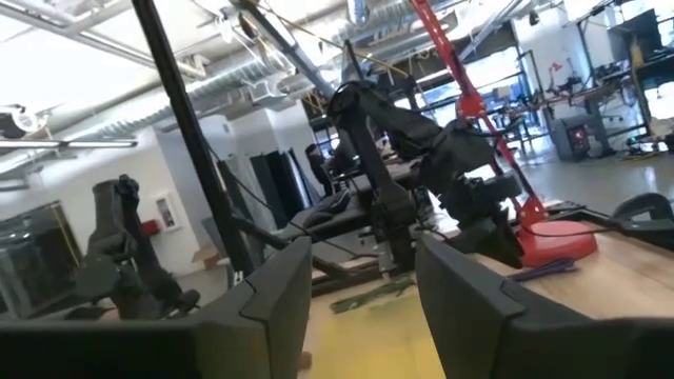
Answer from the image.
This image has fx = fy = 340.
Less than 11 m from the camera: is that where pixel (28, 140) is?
yes
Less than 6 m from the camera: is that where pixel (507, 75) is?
yes
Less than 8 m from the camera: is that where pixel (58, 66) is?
yes
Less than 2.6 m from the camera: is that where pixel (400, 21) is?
no
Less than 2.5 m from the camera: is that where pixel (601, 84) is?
no
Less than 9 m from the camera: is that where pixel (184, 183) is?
yes
